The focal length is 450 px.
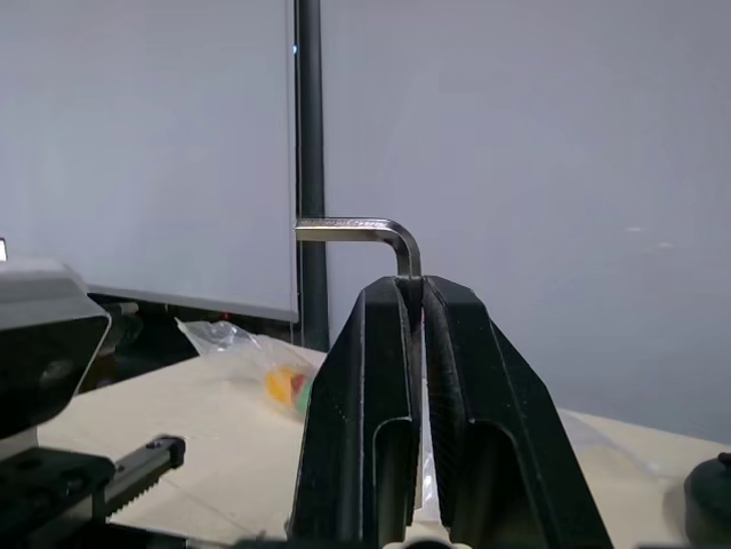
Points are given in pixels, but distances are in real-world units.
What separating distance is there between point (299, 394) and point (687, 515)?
38.8 centimetres

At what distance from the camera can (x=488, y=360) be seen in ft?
0.222

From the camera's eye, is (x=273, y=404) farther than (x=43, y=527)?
Yes

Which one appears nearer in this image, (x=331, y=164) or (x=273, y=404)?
(x=273, y=404)

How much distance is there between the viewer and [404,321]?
75mm

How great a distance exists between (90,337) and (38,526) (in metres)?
0.047

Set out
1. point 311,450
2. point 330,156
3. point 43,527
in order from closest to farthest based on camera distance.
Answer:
point 311,450 → point 43,527 → point 330,156

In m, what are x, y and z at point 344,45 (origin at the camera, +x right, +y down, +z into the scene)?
(-0.029, -0.420, 0.825)

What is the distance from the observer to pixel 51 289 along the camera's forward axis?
115 mm

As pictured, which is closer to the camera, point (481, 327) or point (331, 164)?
point (481, 327)

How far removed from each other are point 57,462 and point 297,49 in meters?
0.852

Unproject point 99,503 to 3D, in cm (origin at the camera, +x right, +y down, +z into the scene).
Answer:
(-7.5, 6.7, 12.9)

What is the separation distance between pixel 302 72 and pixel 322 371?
2.896 feet

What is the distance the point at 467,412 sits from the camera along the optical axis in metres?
0.061

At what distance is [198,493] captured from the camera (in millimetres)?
416

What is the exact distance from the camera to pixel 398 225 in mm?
102

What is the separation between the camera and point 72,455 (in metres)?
0.133

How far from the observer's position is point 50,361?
11.6 centimetres

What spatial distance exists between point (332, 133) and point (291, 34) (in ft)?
0.649

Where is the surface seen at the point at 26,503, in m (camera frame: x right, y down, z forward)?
(-0.084, 0.058, 0.113)

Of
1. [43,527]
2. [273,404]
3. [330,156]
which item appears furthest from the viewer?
[330,156]

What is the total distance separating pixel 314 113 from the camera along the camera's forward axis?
86.0 cm
